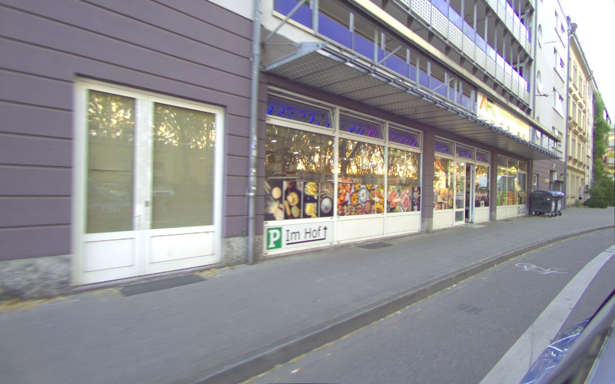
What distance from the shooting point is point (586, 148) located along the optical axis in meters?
35.1

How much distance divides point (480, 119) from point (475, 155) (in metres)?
4.38

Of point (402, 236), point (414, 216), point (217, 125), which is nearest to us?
point (217, 125)

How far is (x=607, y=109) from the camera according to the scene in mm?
43776

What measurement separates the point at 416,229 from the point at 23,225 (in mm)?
8751

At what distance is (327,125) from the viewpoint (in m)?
6.79

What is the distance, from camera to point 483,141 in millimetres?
12764

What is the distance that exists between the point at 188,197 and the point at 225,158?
812 millimetres

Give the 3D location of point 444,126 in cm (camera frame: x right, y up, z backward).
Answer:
(448, 188, -1007)

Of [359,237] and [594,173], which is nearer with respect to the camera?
[359,237]

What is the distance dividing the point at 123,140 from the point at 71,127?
608 mm

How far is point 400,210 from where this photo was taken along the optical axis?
28.7 ft

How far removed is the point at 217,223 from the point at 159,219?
901mm

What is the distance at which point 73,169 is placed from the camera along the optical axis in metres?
3.67

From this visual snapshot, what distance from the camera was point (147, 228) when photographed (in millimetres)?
4323

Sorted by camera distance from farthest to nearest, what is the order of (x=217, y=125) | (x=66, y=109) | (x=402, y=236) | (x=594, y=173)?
(x=594, y=173) → (x=402, y=236) → (x=217, y=125) → (x=66, y=109)

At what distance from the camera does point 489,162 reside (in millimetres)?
13601

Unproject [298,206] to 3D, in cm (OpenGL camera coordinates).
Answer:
(-9, -34, -623)

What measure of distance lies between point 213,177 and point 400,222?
5650 millimetres

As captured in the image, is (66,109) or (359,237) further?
(359,237)

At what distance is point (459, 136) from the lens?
435 inches

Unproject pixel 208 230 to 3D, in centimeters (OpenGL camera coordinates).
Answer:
(-148, -64, -494)

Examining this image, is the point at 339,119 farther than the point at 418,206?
No
